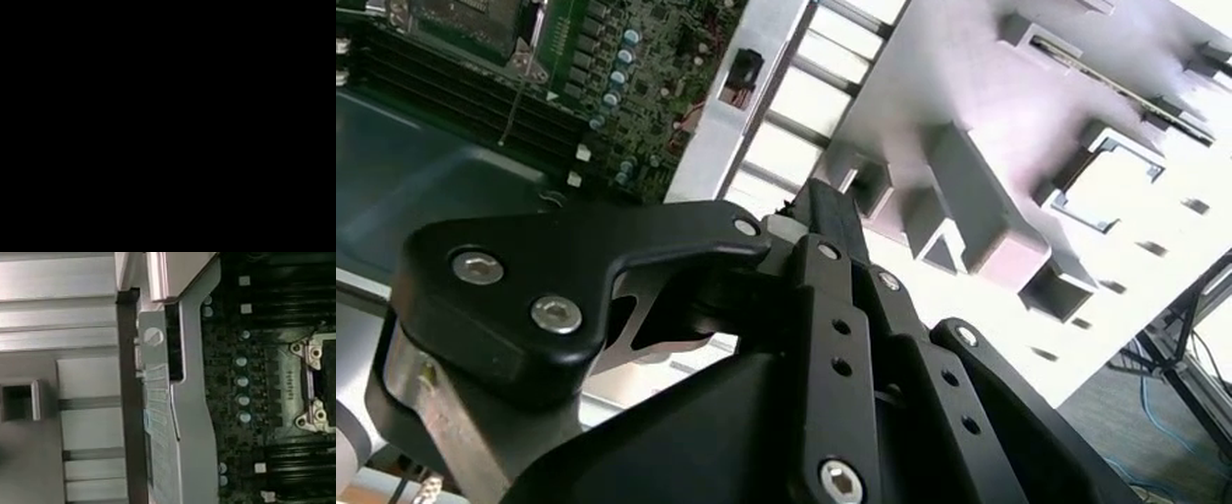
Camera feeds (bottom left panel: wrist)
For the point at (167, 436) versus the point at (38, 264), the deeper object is the point at (38, 264).
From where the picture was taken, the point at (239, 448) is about 0.37 m away.
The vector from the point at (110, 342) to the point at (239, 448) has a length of 0.13 m.
